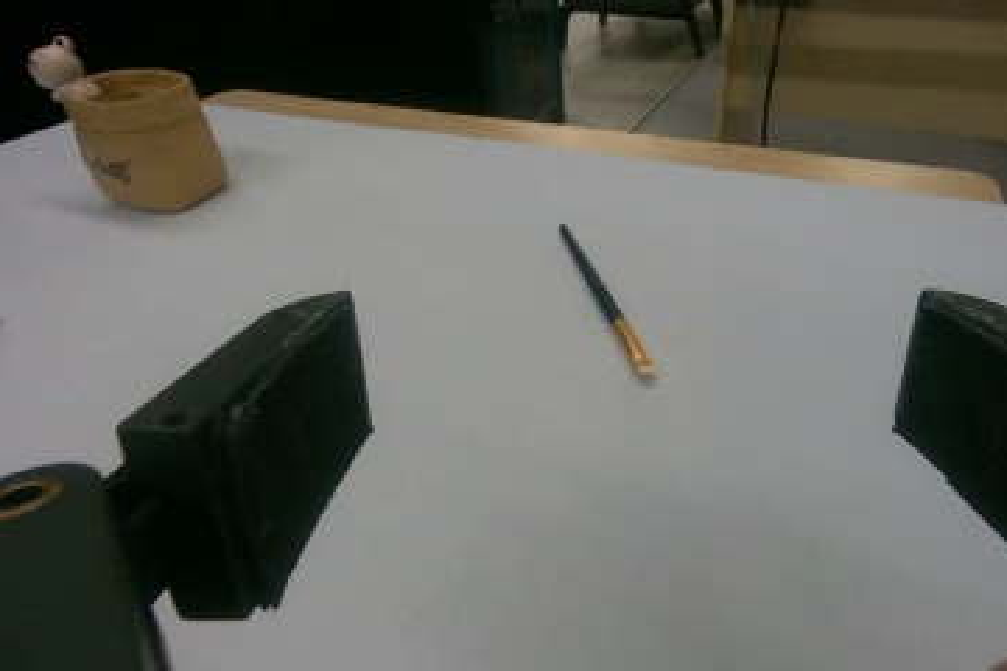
1. For a two-finger grasp, how wide is the small tan cup near (152, 155)?
A: 3.1 inches
B: 5.4 inches
A
2. How far away does the small tan cup near (152, 155) sit from the point where this was shot?
A: 15.5 inches
B: 43.1 inches
C: 21.8 inches
D: 30.6 inches
A
